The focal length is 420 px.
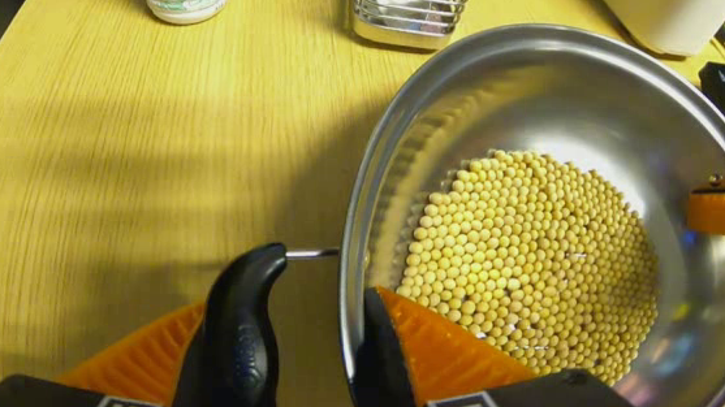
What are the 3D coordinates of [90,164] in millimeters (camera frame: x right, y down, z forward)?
(-138, -16, 183)

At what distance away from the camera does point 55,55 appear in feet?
0.670

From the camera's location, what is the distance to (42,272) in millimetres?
153

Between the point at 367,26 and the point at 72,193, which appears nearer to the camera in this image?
the point at 72,193

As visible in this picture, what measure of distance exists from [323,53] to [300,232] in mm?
134

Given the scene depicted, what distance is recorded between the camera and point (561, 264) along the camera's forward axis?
0.213 metres

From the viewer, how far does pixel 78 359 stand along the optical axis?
14.2 centimetres

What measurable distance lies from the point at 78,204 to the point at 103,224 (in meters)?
0.019

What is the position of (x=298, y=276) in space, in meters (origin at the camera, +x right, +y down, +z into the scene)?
(-0.028, 0.038, 0.187)

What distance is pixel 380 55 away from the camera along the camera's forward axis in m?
0.261

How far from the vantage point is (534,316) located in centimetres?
19.6

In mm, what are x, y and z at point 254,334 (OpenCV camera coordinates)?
(-29, 45, 115)

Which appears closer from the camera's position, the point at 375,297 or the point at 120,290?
the point at 375,297

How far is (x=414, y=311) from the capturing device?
0.451ft

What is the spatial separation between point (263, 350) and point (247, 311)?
1.4cm

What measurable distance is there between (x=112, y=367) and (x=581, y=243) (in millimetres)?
230

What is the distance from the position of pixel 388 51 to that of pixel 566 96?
0.123 meters

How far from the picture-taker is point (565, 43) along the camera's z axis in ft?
0.643

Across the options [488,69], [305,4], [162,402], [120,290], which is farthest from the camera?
[305,4]

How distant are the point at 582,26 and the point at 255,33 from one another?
1.030 ft

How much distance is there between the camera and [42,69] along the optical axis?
0.647 ft

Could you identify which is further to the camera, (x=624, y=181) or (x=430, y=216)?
(x=624, y=181)

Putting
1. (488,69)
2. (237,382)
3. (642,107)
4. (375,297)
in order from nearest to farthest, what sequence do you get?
1. (237,382)
2. (375,297)
3. (488,69)
4. (642,107)
